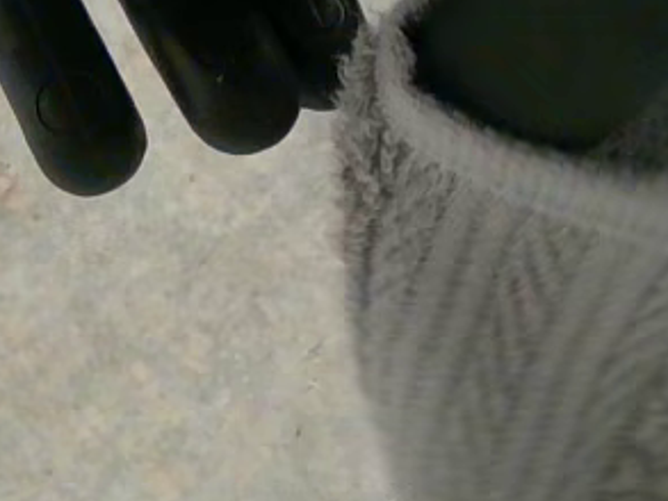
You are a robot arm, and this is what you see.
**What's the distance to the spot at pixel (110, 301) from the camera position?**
0.712 m

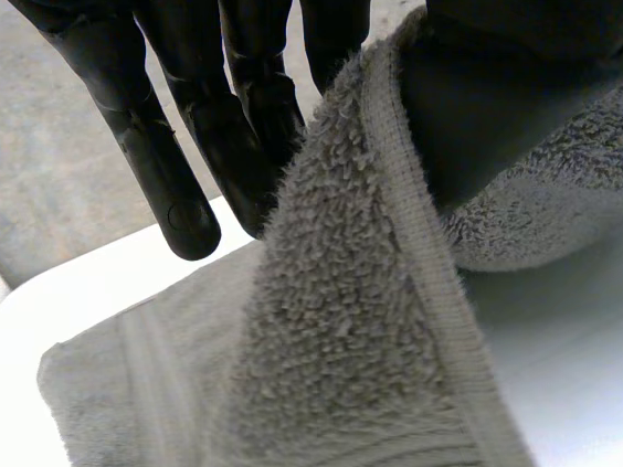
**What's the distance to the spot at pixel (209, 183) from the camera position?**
0.664 m

